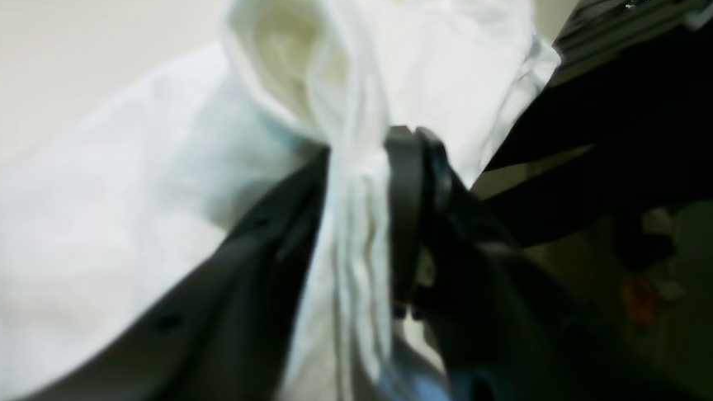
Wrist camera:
The point at x=17, y=172 and the point at x=429, y=166 differ in depth, and the closer of them is the point at x=429, y=166.
Of the pair the point at x=557, y=21 and the point at x=43, y=312, the one farther out is the point at x=557, y=21.
Measured point to point, the point at x=277, y=226 and the point at x=17, y=172 are 14.9 cm apart.
For the point at x=277, y=226 versus the point at x=119, y=91, closer to the camera is the point at x=277, y=226.
Seen from the camera, the point at x=380, y=249 lies at a depth of 9.5 cm.
